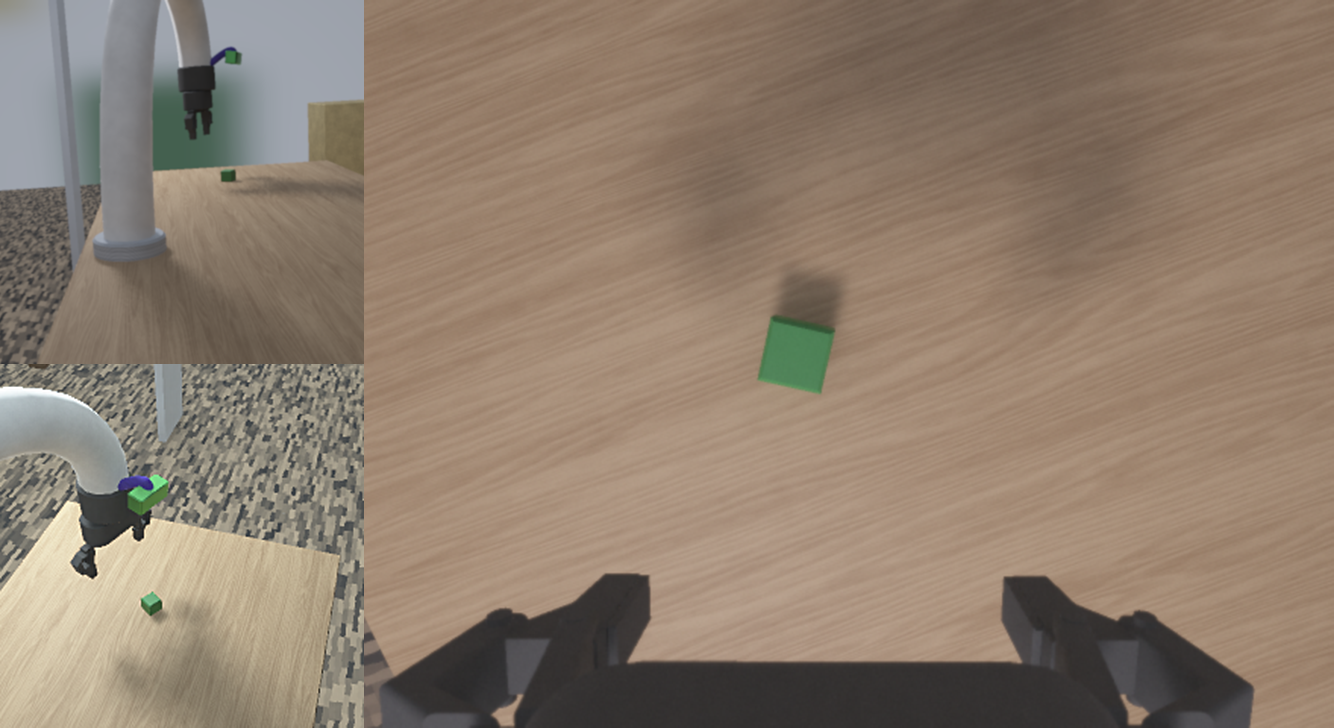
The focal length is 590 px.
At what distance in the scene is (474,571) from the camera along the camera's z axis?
23.4cm

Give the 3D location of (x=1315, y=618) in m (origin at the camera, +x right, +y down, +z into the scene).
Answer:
(0.196, 0.106, 0.248)

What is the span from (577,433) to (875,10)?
19.4cm

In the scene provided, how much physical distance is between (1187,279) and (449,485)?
29.8cm

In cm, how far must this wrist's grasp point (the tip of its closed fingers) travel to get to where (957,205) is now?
14.9

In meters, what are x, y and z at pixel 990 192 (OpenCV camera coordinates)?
(0.054, -0.064, 0.223)

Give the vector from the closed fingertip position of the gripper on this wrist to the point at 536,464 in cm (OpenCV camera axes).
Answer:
(-11.7, -1.7, 8.7)

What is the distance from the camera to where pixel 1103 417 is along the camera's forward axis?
0.235m

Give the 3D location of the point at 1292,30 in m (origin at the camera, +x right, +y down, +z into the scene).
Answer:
(0.165, -0.124, 0.220)

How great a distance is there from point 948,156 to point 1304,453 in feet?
0.613

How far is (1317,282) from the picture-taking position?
231mm

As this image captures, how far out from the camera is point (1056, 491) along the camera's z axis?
0.779 feet

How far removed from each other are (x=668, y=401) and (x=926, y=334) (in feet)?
0.338

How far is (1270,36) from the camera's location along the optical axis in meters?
0.220

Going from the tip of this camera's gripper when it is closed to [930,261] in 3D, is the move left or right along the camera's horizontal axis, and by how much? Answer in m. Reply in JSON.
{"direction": "right", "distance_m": 0.036}

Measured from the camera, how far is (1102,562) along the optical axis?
0.242 meters

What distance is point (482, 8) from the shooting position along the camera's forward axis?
0.689ft

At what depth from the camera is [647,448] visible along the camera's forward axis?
0.230 metres

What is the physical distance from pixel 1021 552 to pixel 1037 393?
6.6cm

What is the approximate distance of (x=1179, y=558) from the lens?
243 millimetres

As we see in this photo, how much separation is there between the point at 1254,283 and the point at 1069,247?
0.246 feet
